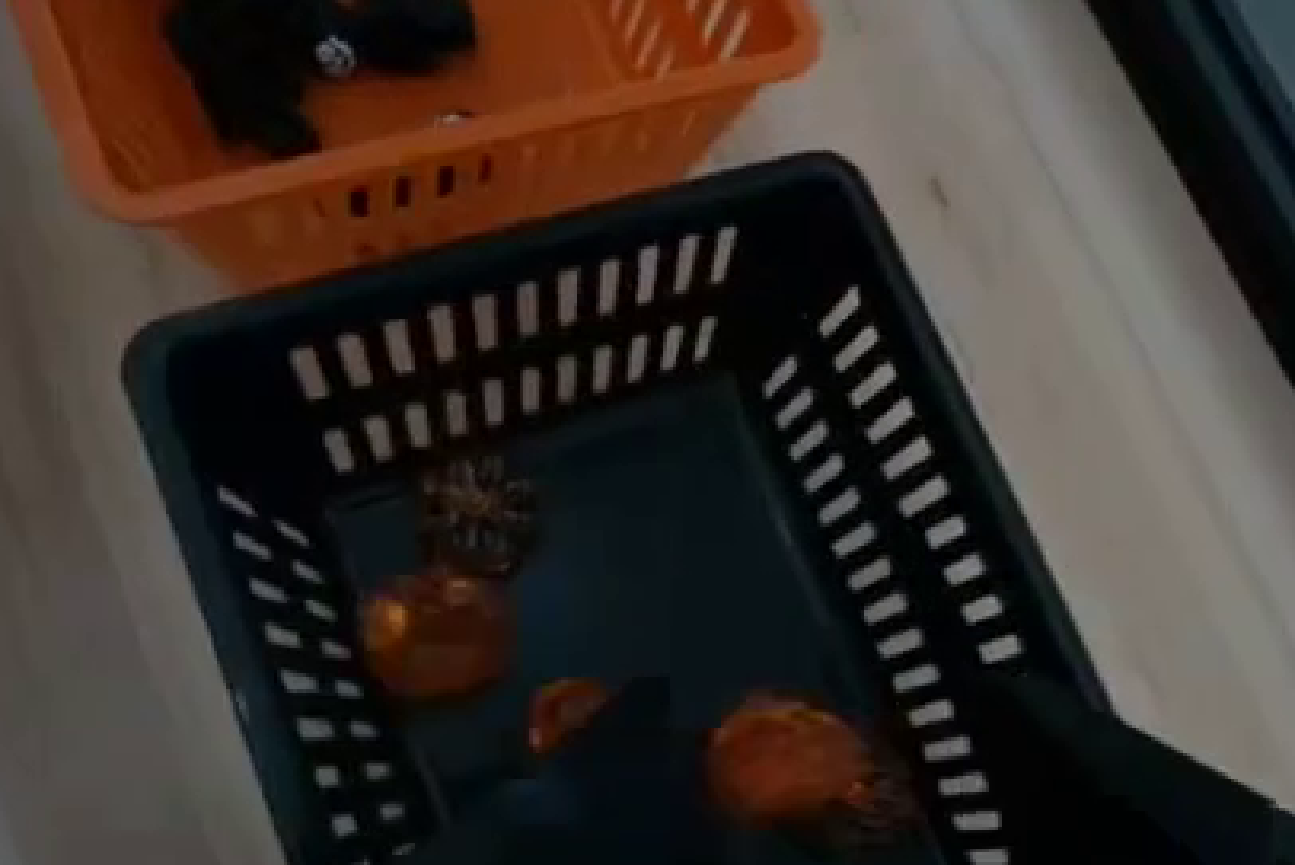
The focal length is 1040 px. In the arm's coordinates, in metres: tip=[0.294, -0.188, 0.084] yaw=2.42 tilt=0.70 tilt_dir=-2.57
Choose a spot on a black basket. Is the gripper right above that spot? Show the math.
Black basket: pixel (674, 339)
Spot straight below the gripper: (672, 788)
Error right in the picture ≈ -0.006 m
Error up in the picture ≈ 0.078 m
Picture right, in the arm's axes = (cos(yaw), sin(yaw)) = (cos(2.42), sin(2.42)) = (-0.751, 0.661)
Picture up, in the arm's axes = (-sin(yaw), cos(yaw)) = (-0.661, -0.751)
Move = error right × picture right + error up × picture up = -0.006 × (-0.751, 0.661) + 0.078 × (-0.661, -0.751) = (-0.047, -0.063) m
Goal = tip + move = (0.294, -0.188) + (-0.047, -0.063) = (0.247, -0.251) m
Length of the move = √((-0.047)² + (-0.063)²) = 0.079 m
Lined up (within 0.02 m)? 0.079 ≥ 0.02, so no
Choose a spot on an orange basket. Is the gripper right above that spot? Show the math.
Orange basket: pixel (633, 46)
Spot straight below the gripper: (672, 788)
Error right in the picture ≈ -0.015 m
Error up in the picture ≈ 0.152 m
Picture right, in the arm's axes = (cos(yaw), sin(yaw)) = (cos(2.42), sin(2.42)) = (-0.751, 0.661)
Picture up, in the arm's axes = (-sin(yaw), cos(yaw)) = (-0.661, -0.751)
Move = error right × picture right + error up × picture up = -0.015 × (-0.751, 0.661) + 0.152 × (-0.661, -0.751) = (-0.089, -0.124) m
Goal = tip + move = (0.294, -0.188) + (-0.089, -0.124) = (0.205, -0.312) m
Length of the move = √((-0.089)² + (-0.124)²) = 0.153 m
Lined up (within 0.02 m)? 0.153 ≥ 0.02, so no
